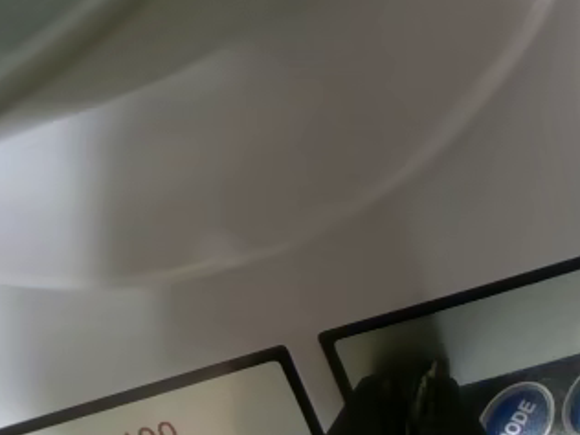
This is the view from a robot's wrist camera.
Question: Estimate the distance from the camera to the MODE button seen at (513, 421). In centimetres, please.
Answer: 9.0

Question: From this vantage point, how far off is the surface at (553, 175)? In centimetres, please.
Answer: 8.0

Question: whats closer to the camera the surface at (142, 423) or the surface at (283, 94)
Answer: surface at (283, 94)

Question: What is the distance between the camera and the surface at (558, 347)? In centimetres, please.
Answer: 8.6

